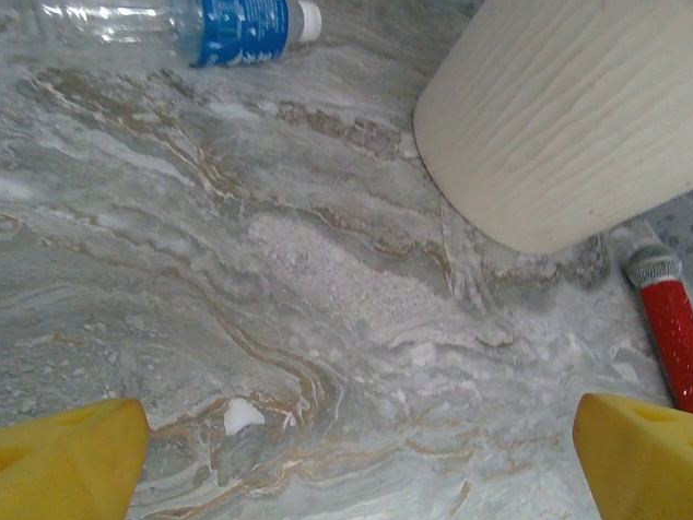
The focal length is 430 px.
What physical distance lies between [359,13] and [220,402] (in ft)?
1.409

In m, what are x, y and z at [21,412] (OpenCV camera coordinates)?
(-0.145, 0.068, 0.191)

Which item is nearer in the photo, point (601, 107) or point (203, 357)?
point (203, 357)

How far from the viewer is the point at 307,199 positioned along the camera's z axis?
0.319m

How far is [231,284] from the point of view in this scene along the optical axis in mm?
262

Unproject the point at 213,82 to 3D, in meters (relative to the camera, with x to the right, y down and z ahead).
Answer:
(-0.102, -0.136, 0.328)

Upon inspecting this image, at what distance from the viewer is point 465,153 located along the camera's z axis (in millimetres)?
354

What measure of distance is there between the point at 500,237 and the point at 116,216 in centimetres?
30.7

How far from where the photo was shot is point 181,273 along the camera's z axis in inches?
9.91

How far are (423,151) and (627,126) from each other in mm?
171

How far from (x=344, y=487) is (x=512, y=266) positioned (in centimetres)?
24.8

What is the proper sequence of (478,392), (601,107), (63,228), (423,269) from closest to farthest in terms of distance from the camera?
(63,228), (601,107), (478,392), (423,269)

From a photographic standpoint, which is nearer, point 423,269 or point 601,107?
point 601,107

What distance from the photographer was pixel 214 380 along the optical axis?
0.765ft

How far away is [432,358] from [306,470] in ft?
0.387

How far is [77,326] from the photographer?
0.708 feet

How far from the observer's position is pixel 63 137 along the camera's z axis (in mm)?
256

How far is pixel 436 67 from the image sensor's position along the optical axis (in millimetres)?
490

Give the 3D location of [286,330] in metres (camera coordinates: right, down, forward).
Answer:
(-0.037, 0.044, 0.265)

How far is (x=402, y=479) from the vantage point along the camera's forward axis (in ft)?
0.838

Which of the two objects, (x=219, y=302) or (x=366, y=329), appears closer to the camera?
(x=219, y=302)

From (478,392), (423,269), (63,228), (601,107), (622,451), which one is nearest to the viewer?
(622,451)

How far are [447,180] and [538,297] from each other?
0.135m
